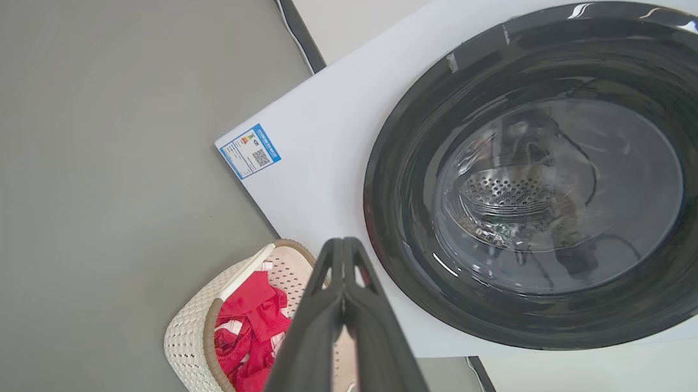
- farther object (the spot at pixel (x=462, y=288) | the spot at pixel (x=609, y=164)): the spot at pixel (x=462, y=288)
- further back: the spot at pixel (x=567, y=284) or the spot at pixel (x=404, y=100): the spot at pixel (x=567, y=284)
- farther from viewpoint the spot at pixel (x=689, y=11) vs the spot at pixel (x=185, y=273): the spot at pixel (x=185, y=273)
